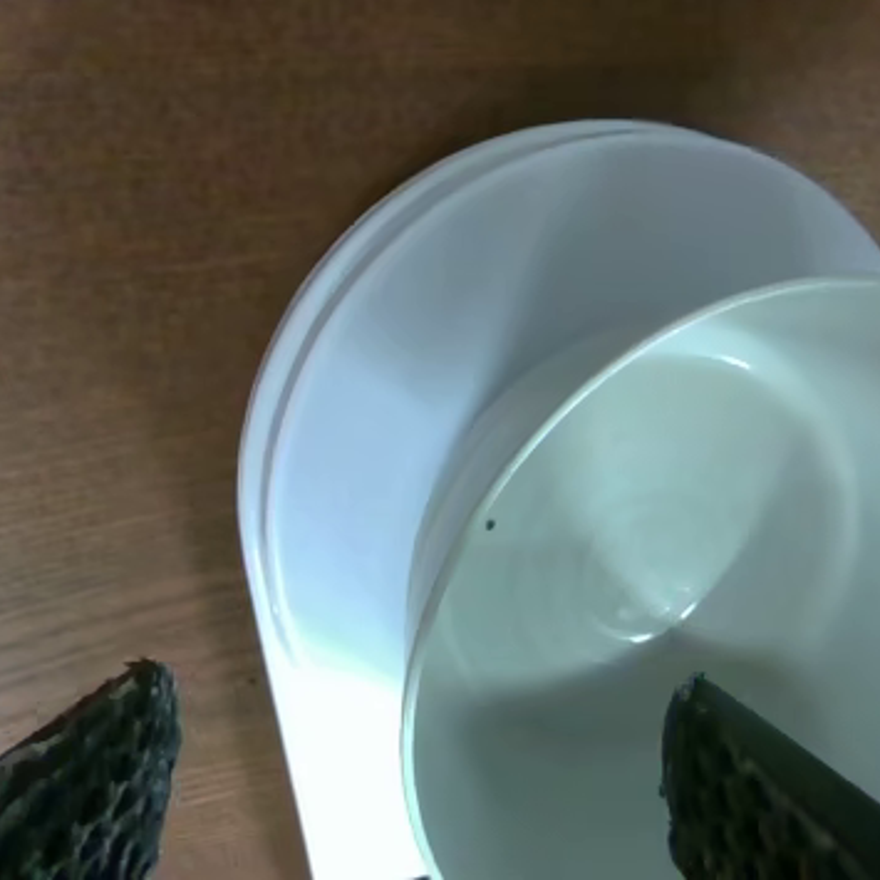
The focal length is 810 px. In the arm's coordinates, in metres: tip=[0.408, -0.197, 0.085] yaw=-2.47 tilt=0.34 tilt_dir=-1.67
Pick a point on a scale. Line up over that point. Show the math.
Scale: pixel (360, 435)
Where the gripper would land: (412, 685)
Gap right in the image ~ 0.000 m
Gap up in the image ~ 0.023 m
Image right, in the arm's axes = (cos(yaw), sin(yaw)) = (cos(-2.47), sin(-2.47)) = (-0.783, -0.622)
Image up, in the arm's axes = (-sin(yaw), cos(yaw)) = (0.622, -0.783)
Move = gap right * image right + gap up * image up = 0.000 * (-0.783, -0.622) + 0.023 * (0.622, -0.783) = (0.014, -0.018) m
Goal = tip + move = (0.408, -0.197) + (0.014, -0.018) = (0.422, -0.215) m
Distance to move = sqrt(0.014**2 + (-0.018)**2) = 0.023 m
Lined up already (within 0.02 m)? 0.023 >= 0.02, so no
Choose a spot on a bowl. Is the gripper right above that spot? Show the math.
Bowl: pixel (759, 506)
Where the gripper would land: (412, 685)
Gap right in the image ~ 0.081 m
Gap up in the image ~ 0.005 m
Image right, in the arm's axes = (cos(yaw), sin(yaw)) = (cos(-2.47), sin(-2.47)) = (-0.783, -0.622)
Image up, in the arm's axes = (-sin(yaw), cos(yaw)) = (0.622, -0.783)
Move = gap right * image right + gap up * image up = 0.081 * (-0.783, -0.622) + 0.005 * (0.622, -0.783) = (-0.060, -0.054) m
Goal = tip + move = (0.408, -0.197) + (-0.060, -0.054) = (0.348, -0.251) m
Distance to move = sqrt((-0.060)**2 + (-0.054)**2) = 0.081 m
Lined up (within 0.02 m)? 0.081 >= 0.02, so no
